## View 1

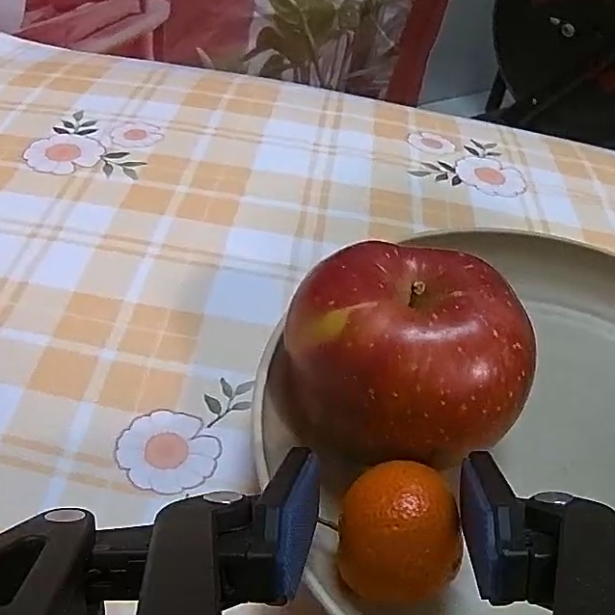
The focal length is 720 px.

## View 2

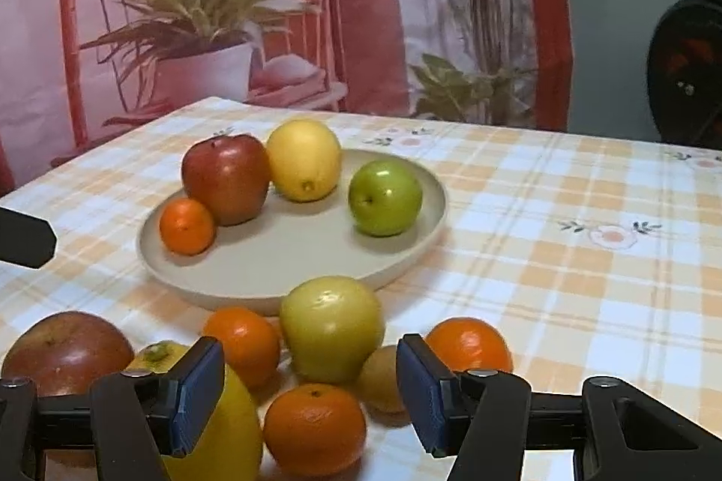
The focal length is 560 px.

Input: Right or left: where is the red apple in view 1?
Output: right
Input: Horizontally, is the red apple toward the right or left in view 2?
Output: left
